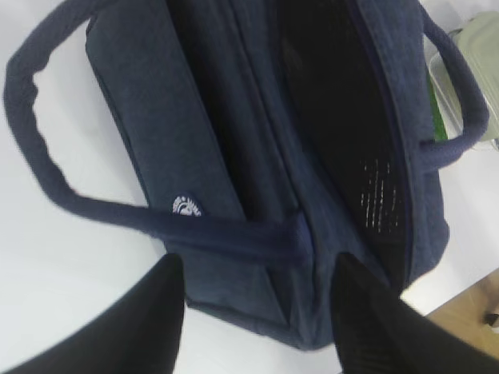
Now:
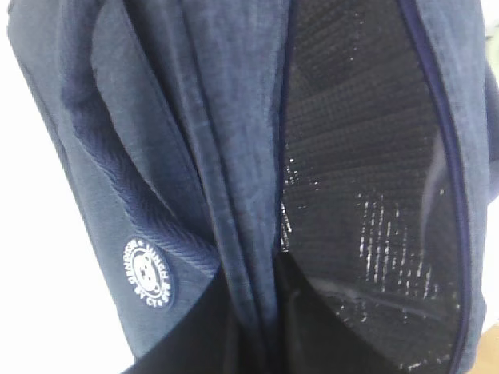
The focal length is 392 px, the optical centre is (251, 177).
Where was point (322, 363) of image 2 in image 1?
on the gripper
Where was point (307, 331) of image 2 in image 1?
on the gripper
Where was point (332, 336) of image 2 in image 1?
on the gripper
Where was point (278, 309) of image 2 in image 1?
on the gripper
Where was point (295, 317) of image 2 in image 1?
on the gripper
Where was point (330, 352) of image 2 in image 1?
on the gripper
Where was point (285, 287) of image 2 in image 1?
on the gripper
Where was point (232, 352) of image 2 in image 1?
on the gripper
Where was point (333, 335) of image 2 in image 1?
on the gripper
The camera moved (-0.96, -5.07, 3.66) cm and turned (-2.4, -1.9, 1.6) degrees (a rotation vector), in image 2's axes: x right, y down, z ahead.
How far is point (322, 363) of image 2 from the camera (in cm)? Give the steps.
Match in image 1: it moves with the camera, so can't triangulate
Depth ~ 6.5 cm
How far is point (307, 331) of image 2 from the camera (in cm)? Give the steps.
Match in image 1: it moves with the camera, so can't triangulate
Depth ~ 7.7 cm
